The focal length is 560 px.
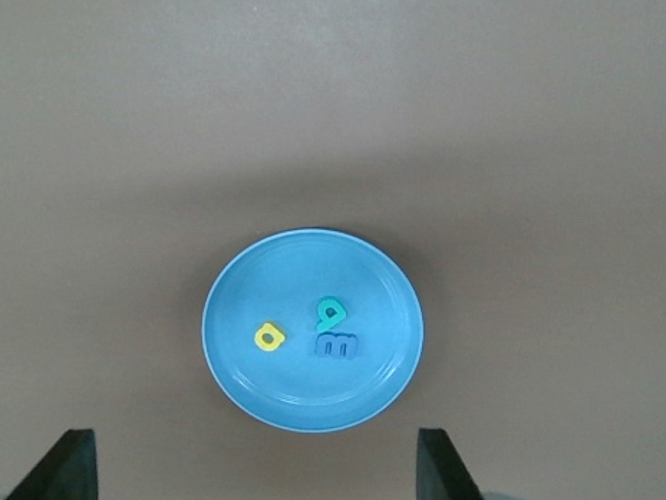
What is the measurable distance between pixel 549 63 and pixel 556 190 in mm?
108

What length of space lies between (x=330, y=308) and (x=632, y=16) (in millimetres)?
349

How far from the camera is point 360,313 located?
51.3cm

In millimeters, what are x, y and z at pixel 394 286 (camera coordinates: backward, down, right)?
(-502, 32, 53)

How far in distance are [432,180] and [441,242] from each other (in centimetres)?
5.7

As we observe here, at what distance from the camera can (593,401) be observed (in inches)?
22.00

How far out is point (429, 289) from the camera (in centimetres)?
51.8

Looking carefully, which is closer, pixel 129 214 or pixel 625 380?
pixel 129 214

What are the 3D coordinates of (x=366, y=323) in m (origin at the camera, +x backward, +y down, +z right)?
(-0.515, 0.067, 0.030)

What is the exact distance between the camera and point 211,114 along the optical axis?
464 mm

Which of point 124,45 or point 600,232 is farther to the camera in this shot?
point 600,232

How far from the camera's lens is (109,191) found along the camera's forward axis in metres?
0.477

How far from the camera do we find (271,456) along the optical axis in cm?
55.8

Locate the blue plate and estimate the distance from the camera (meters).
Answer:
(296, 273), 0.500 meters

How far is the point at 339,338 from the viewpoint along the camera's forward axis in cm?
51.6

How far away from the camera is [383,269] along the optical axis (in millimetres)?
495

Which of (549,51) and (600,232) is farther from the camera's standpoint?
(600,232)

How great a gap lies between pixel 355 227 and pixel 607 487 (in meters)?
0.376
